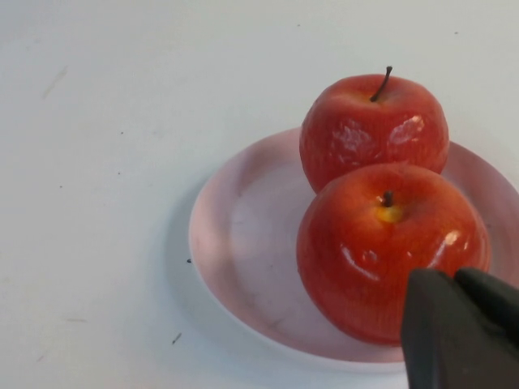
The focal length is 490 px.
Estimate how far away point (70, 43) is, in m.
0.531
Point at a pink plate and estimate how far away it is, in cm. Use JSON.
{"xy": [249, 208], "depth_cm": 31.1}
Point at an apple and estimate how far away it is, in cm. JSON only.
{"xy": [384, 220], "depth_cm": 20.1}
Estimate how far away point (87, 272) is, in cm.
28.9
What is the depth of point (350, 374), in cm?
22.7
